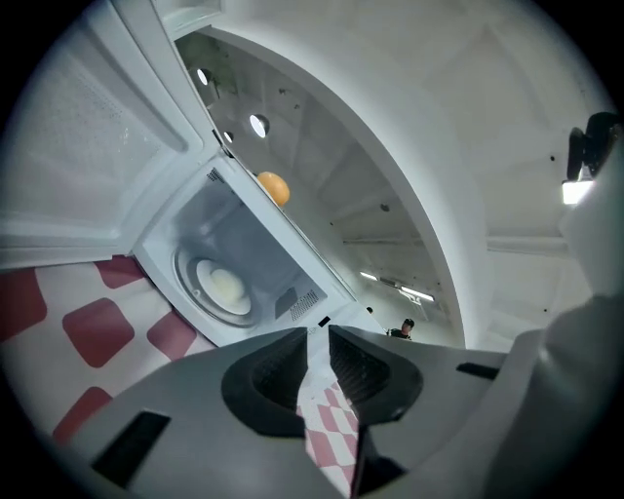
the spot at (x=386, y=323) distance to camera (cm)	451.8
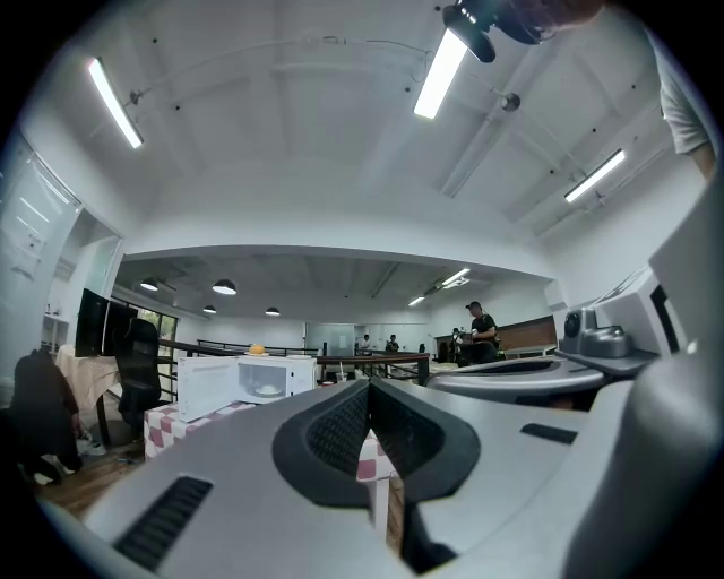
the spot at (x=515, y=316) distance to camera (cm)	341.0
